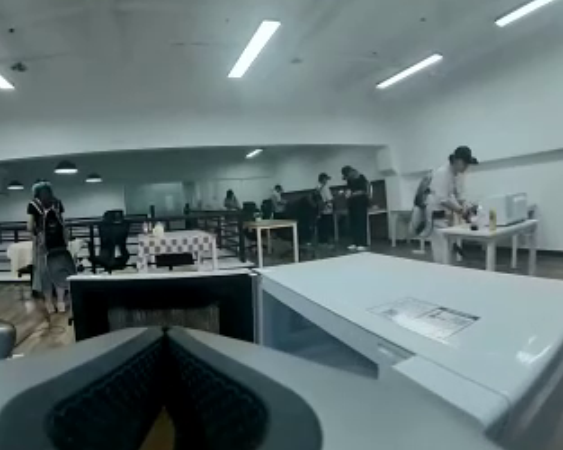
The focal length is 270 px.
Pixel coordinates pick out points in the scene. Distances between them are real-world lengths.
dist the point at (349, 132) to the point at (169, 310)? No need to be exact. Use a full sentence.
The estimated distance from the point at (169, 310) to the point at (349, 132) is 217 inches.

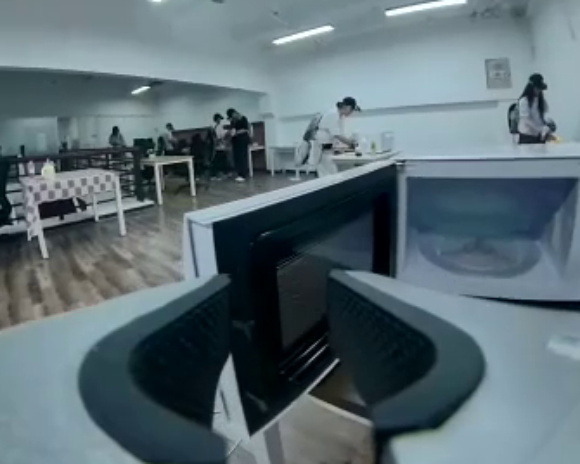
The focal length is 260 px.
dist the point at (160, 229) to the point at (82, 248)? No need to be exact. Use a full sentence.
The estimated distance from the point at (82, 248) to the point at (160, 229) is 36 inches.

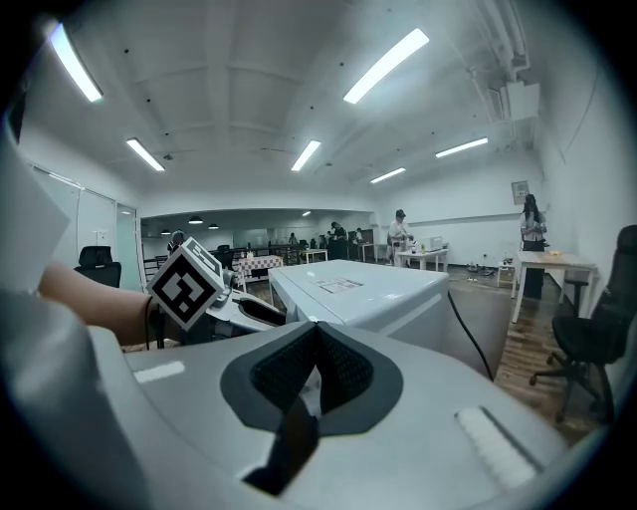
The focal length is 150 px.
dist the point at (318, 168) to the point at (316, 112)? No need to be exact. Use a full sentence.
The estimated distance from the point at (316, 112) to the point at (318, 168) is 82 inches.

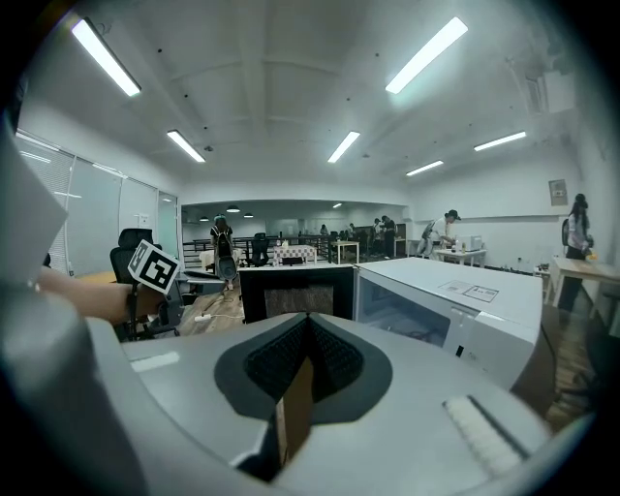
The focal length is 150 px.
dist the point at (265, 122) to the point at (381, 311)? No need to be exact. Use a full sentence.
The estimated distance from the point at (381, 311) to the point at (265, 122) is 152 inches.

